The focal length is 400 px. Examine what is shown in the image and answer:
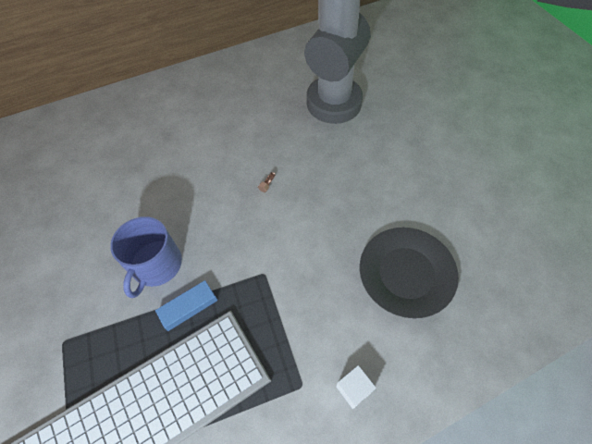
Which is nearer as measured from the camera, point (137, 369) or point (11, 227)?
point (137, 369)

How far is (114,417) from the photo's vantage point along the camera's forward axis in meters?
0.59

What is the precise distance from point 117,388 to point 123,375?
0.02m

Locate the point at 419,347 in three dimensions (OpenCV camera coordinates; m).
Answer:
(0.200, 0.202, 0.645)

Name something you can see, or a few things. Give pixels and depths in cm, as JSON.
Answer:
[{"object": "block", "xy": [186, 305], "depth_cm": 67.2}, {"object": "mug", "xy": [141, 248], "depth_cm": 74.8}, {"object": "plate", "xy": [409, 273], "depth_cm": 70.5}]

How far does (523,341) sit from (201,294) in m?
0.53

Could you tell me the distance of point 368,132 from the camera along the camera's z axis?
87.7 centimetres

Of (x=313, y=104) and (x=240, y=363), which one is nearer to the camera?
(x=240, y=363)

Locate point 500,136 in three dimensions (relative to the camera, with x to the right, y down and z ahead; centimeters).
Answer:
(44.5, -18.6, 86.1)

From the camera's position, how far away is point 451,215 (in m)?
0.77

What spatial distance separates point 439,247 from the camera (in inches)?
28.25

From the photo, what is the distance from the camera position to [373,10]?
3.598 feet

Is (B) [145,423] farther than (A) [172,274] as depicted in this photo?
No

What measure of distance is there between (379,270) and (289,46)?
0.64 m

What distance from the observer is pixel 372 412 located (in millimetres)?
601

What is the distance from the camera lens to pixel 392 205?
78.1 centimetres

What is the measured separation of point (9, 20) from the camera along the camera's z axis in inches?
31.03

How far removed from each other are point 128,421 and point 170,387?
7.1cm
